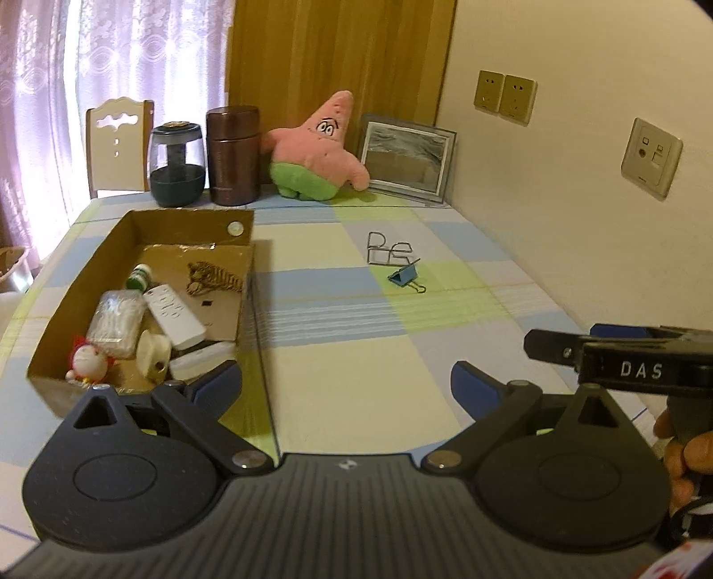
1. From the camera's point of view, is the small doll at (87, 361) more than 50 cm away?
No.
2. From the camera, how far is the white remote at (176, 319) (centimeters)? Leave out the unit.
32.8
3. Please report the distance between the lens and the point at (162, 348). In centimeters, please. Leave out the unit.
27.7
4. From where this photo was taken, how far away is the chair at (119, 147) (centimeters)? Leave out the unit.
101.7
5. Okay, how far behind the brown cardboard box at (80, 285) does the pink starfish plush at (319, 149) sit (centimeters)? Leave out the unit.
30.6
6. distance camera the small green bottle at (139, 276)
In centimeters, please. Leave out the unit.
37.4
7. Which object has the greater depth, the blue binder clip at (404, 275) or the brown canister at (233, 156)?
brown canister
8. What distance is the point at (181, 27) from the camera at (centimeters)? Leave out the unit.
99.6
